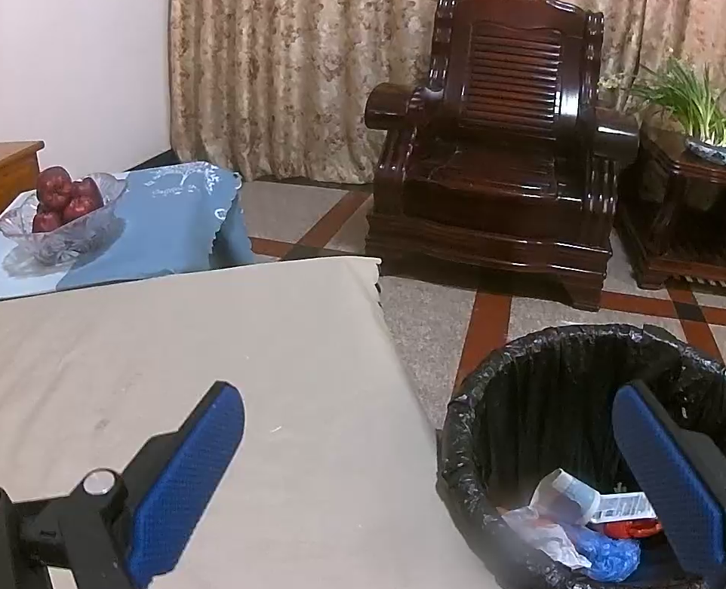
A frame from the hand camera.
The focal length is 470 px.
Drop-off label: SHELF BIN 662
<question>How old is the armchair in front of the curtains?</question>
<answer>I can't tell its age from the photo.</answer>
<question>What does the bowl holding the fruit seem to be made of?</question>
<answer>It seems to be made of clear glass or clear plastic.</answer>
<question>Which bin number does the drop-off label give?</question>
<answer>Bin 662</answer>
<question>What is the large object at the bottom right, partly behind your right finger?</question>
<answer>A lined trash bin</answer>
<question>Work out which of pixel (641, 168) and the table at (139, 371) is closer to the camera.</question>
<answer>table at (139, 371)</answer>
